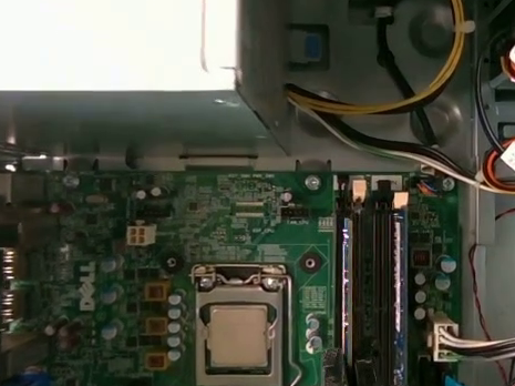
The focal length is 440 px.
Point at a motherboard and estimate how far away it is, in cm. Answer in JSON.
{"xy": [196, 290], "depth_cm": 23.3}
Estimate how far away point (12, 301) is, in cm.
23.2
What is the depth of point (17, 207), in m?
0.215
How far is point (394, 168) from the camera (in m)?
0.241
